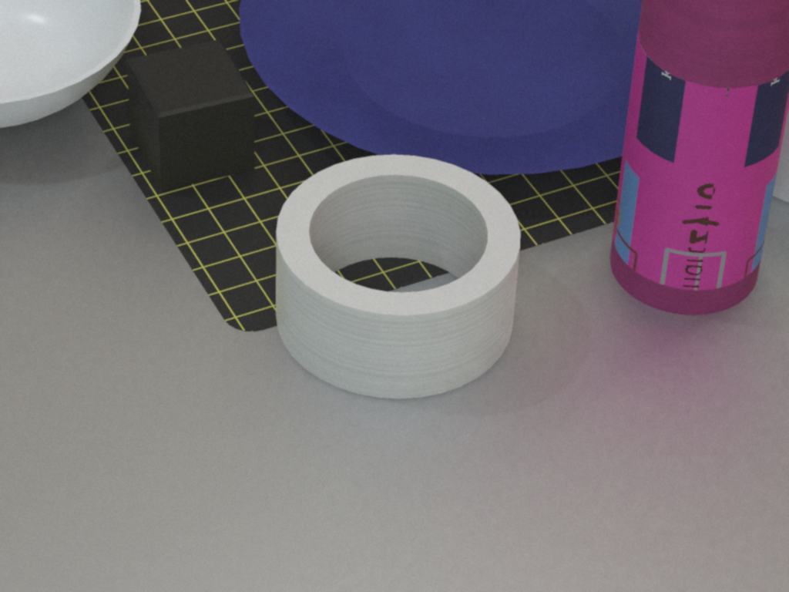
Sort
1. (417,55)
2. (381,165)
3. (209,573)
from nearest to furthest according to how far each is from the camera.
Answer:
1. (209,573)
2. (381,165)
3. (417,55)

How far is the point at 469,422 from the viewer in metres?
1.03

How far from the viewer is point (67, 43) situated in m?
1.20

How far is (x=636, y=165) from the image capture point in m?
1.05

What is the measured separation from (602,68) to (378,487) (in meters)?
0.30

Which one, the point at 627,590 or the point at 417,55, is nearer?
the point at 627,590

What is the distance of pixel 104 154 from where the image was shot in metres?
1.15

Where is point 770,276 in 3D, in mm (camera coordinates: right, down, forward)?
(169, -9, 1104)

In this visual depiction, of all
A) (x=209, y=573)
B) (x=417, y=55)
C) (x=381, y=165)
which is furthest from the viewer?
(x=417, y=55)

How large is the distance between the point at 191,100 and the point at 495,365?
0.19 metres

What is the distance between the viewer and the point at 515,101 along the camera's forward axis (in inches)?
46.64

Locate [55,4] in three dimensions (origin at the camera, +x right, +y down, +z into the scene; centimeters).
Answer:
(-16.7, -14.4, 121.2)

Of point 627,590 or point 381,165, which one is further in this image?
point 381,165

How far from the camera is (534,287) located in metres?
1.09

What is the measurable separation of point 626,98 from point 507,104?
0.06 m

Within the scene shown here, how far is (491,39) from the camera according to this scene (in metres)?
1.22

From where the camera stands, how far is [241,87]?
1.12m

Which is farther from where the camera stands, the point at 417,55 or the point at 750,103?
the point at 417,55

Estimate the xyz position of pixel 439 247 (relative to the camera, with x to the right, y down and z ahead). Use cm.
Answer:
(2.0, -2.2, 109.3)

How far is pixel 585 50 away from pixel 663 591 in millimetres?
346

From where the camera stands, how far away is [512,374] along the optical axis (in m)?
1.05

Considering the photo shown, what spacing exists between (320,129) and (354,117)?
3.0 centimetres

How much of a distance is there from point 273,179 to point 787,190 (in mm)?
238
